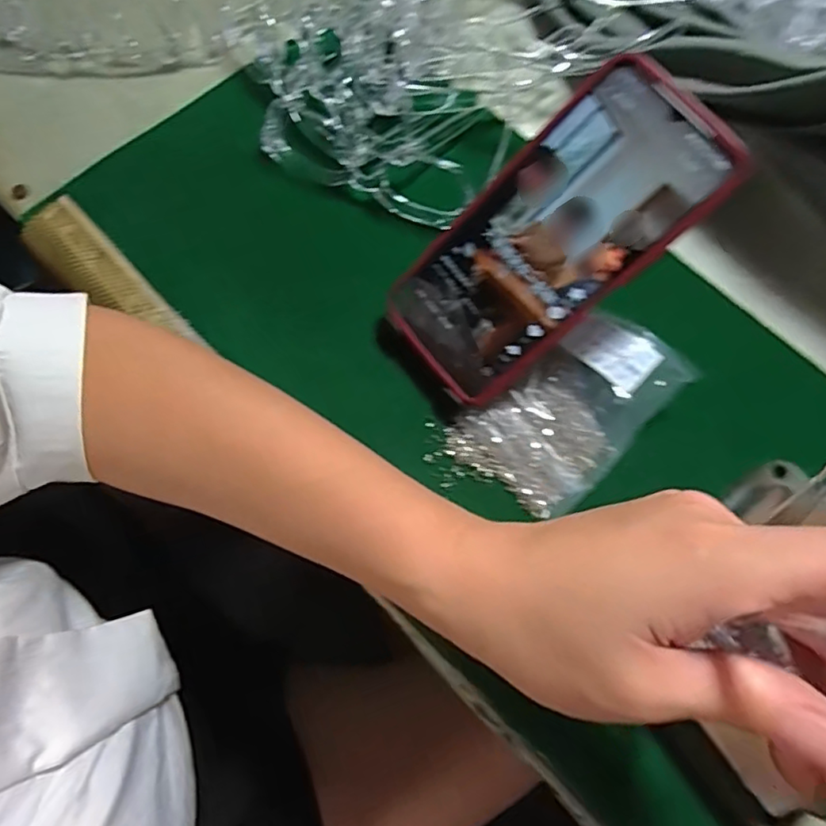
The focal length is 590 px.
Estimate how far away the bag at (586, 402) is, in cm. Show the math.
Edge pixels: (645, 328), (500, 482)
Actual size across the view ≈ 11.4 cm
Size in pixels = √((645 − 500)² + (482 − 328)²) = 212 px
Depth = focal length × actual size ÷ size in pixels = 590 × 11.4 ÷ 212 = 31.7 cm
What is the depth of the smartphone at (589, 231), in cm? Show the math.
Edge pixels: (414, 352), (700, 102)
Actual size across the view ≈ 18.6 cm
Size in pixels = √((700 − 414)² + (352 − 102)²) = 380 px
Depth = focal length × actual size ÷ size in pixels = 590 × 18.6 ÷ 380 = 28.9 cm
